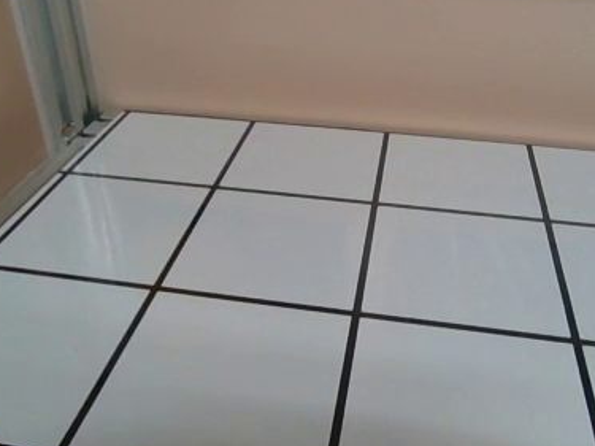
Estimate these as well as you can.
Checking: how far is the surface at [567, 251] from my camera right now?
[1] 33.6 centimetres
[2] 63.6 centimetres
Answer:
1
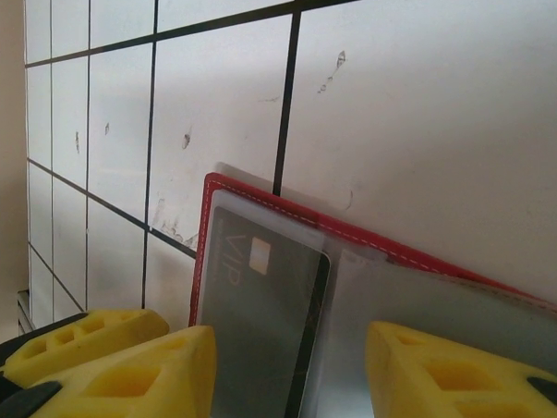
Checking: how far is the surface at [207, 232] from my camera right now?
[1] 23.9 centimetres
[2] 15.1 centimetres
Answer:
2
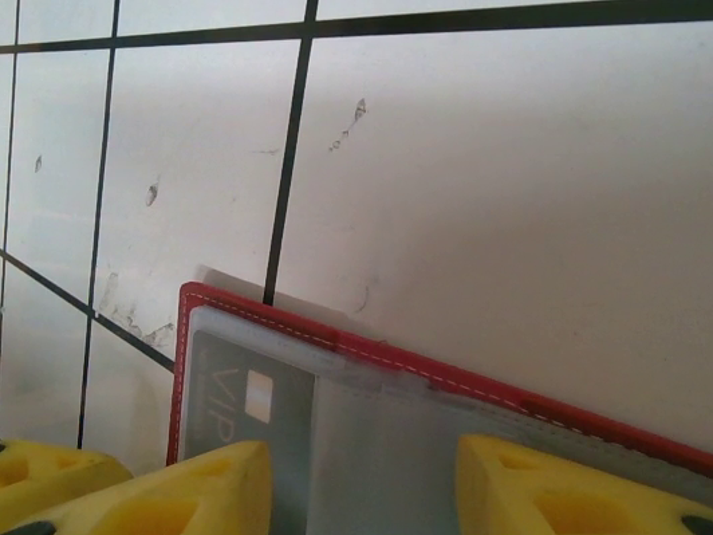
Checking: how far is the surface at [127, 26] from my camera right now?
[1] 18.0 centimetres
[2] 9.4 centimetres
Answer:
1
